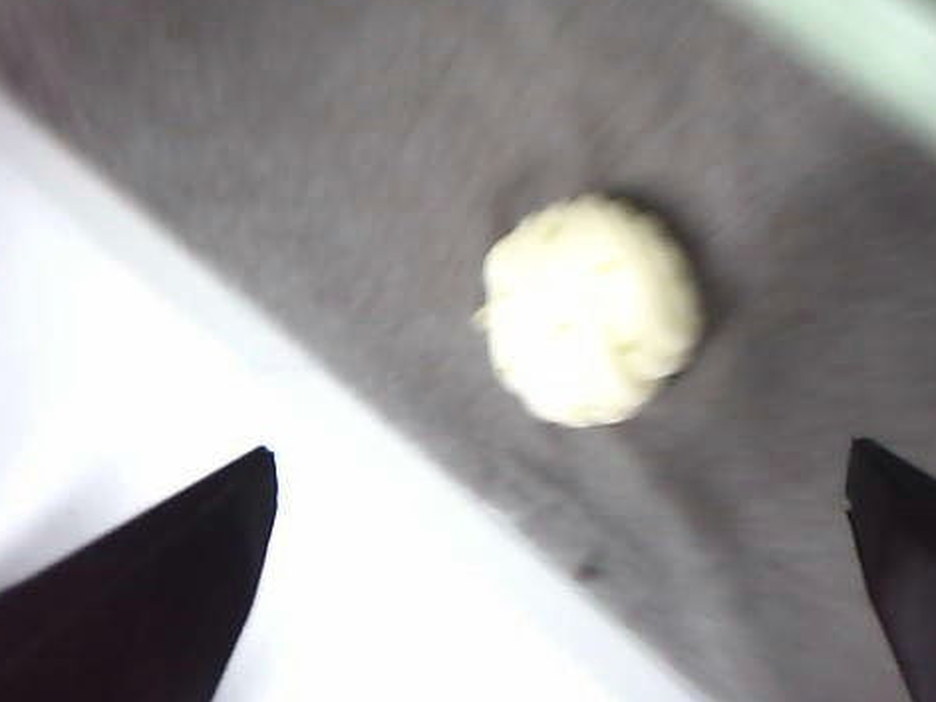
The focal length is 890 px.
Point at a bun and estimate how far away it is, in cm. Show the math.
Location: (587, 309)
Endpoints: (503, 383), (670, 236)
Span in pixels = √((670 − 503)² + (383 − 236)²) = 222 px
Actual span ≈ 5.5 cm
Distance = focal length × actual span / span in pixels = 890 × 5.5 / 222 = 22.0 cm
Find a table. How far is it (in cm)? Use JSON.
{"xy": [311, 82], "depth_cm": 25.6}
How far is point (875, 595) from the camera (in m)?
0.113
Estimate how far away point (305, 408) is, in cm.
25.3
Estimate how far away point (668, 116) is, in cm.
24.2
